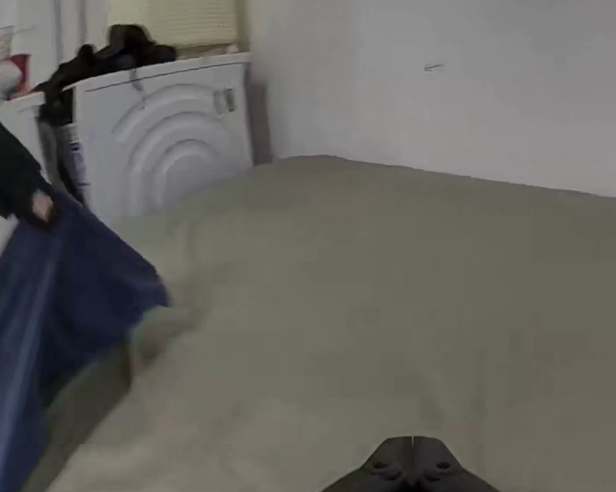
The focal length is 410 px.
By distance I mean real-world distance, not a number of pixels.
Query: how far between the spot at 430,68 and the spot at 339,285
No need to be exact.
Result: ~73 centimeters
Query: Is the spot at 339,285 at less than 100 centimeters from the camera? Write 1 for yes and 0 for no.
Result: 1
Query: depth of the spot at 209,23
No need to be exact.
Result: 116 centimeters, roughly.
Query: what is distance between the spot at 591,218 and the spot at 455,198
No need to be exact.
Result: Looks like 27 centimeters.
